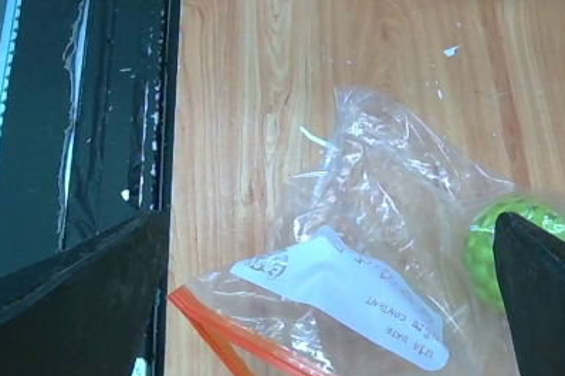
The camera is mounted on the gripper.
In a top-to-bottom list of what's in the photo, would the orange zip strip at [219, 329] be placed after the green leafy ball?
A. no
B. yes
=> B
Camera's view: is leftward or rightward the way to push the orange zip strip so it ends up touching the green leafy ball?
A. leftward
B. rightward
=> B
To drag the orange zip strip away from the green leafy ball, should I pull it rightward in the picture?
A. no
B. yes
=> A
